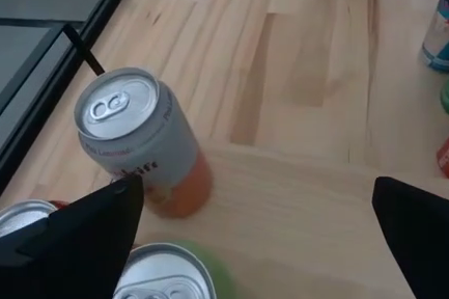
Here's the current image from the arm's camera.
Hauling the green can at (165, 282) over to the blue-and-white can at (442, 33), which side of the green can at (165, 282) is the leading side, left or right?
right

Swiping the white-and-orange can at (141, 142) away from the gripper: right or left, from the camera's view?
left

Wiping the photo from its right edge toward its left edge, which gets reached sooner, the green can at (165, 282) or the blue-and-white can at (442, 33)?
the blue-and-white can

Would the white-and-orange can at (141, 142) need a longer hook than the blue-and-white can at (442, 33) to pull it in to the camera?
no

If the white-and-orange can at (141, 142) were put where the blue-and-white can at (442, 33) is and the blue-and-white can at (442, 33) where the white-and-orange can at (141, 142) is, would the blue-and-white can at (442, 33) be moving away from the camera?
no

